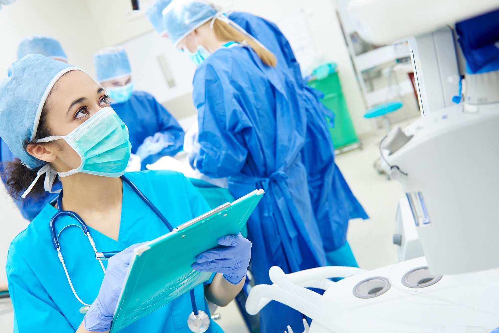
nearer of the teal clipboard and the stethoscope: The teal clipboard.
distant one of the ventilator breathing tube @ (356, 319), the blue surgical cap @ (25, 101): The blue surgical cap.
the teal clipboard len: 30.2 cm.
